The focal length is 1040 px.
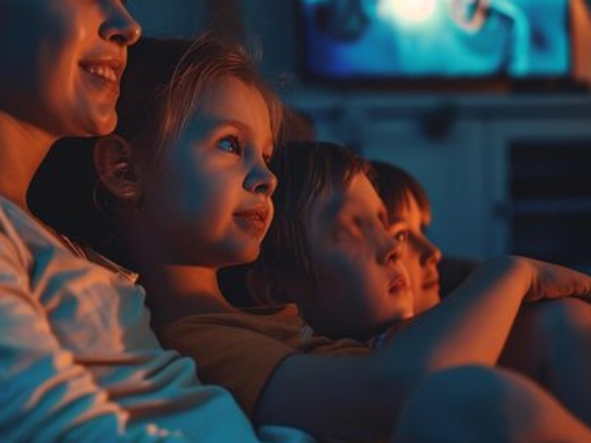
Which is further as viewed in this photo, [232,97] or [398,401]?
[232,97]

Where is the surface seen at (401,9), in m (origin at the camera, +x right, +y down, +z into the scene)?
(0.42, -0.85, 4.20)

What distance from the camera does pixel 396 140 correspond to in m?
3.89

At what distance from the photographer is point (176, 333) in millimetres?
1064

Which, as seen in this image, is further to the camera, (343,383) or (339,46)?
(339,46)

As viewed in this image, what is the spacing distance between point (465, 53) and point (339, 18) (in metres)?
0.55

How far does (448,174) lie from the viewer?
157 inches

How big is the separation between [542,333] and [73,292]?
0.50m

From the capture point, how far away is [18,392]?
0.74m

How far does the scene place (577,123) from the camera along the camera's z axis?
4147 mm

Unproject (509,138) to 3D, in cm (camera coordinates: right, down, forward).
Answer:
(82, -32, 407)

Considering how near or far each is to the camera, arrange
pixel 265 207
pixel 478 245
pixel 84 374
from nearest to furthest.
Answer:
pixel 84 374 → pixel 265 207 → pixel 478 245

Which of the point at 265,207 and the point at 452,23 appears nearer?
the point at 265,207

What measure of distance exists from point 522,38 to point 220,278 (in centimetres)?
324

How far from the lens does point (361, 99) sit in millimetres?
3878

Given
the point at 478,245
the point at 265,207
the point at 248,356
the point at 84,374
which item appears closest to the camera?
the point at 84,374

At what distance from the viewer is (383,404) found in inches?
35.0

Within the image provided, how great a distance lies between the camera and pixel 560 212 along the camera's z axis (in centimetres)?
439

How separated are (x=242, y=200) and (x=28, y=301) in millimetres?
396

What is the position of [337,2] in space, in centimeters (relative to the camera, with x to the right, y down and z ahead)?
(16, -86, 412)

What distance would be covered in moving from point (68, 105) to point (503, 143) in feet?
10.6

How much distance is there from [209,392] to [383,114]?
3.02 m

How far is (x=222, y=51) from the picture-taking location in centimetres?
126
